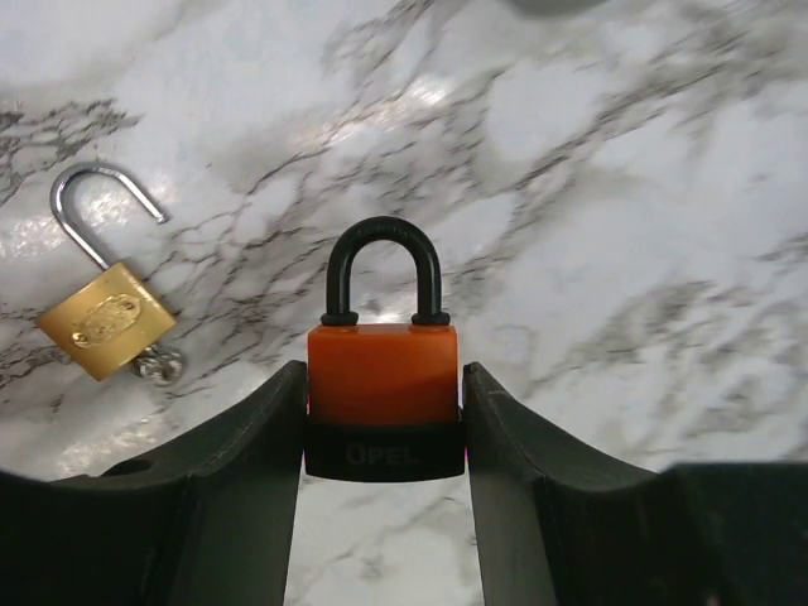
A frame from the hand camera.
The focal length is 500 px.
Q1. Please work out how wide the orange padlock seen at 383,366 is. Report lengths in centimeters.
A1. Approx. 4.0 centimeters.

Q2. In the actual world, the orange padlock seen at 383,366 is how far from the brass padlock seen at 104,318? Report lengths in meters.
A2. Approx. 0.117 meters.

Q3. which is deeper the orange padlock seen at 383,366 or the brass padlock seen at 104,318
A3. The brass padlock.

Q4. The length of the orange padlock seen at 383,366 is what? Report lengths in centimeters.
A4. Approx. 7.2 centimeters.

